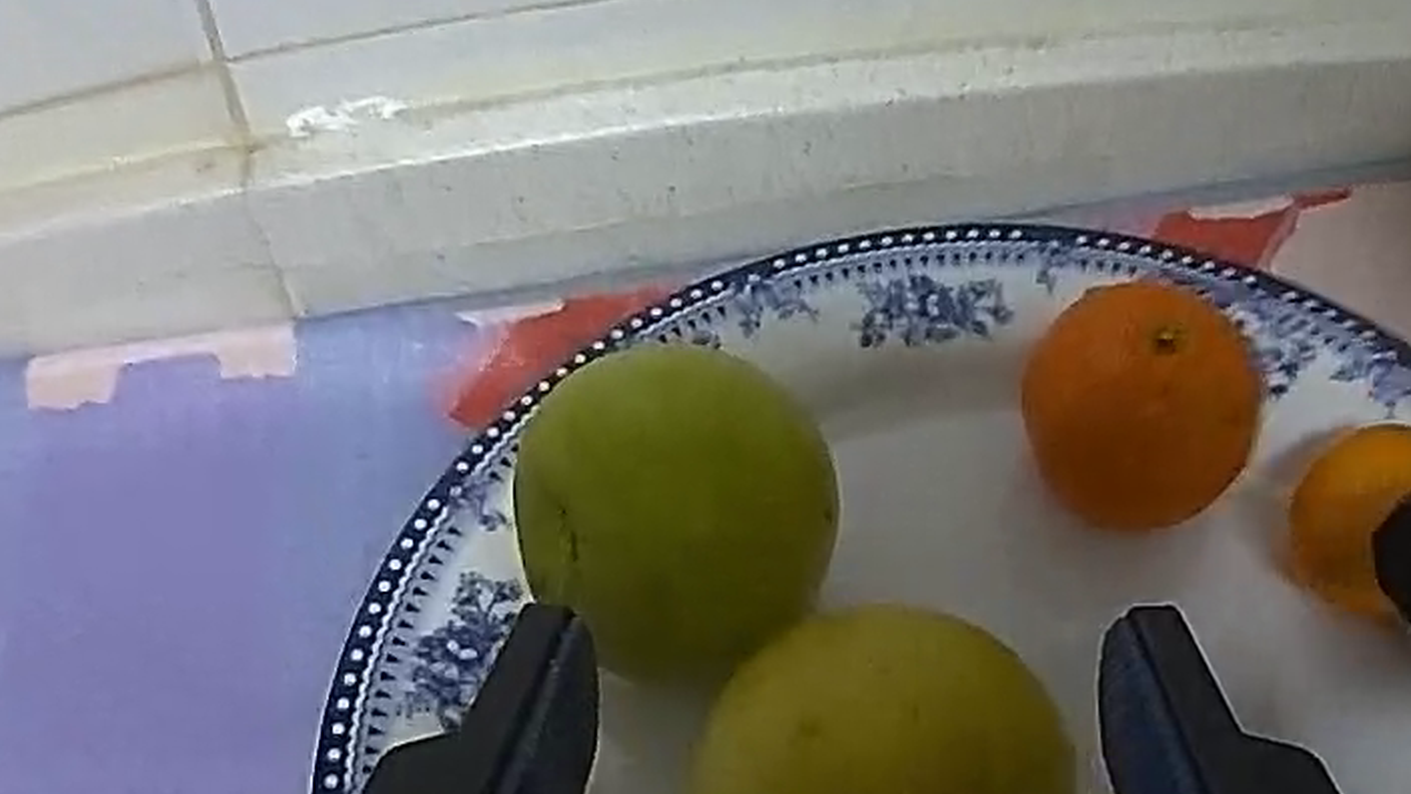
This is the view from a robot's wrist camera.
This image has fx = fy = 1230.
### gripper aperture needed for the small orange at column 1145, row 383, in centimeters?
I'd estimate 4.0 centimeters.

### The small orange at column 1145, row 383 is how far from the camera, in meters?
The camera is 0.192 meters from the small orange at column 1145, row 383.

